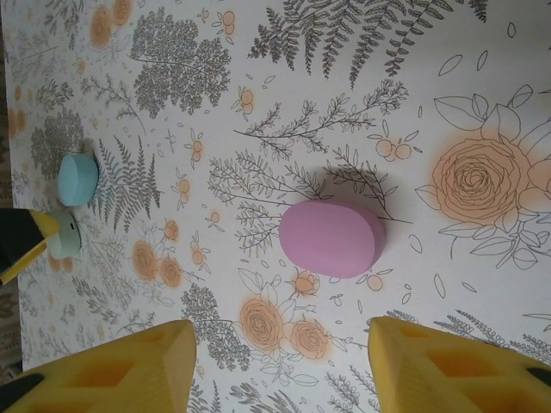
<question>Roughly how far is point (346, 398) from point (143, 157) in the actual scene (cm)?</question>
<answer>approx. 26cm</answer>
<question>Which sits closer to the camera, point (143, 157) or point (312, 373), in this frame?</question>
<answer>point (312, 373)</answer>
<question>From the viewpoint of this shot, is point (319, 286) under 14cm away?</question>
<answer>no</answer>
<question>how far apart point (144, 335) and point (282, 339)
Answer in cm.</question>
<answer>approx. 17cm</answer>
<question>Tell me how far into the scene point (282, 339) sits, measured from the camera. Answer in cm.</question>
<answer>approx. 24cm</answer>
<question>Say the depth of point (144, 335). Answer in cm.</question>
<answer>approx. 8cm</answer>
<question>Tell which is farther away: point (372, 252) or point (346, 398).</question>
<answer>point (346, 398)</answer>
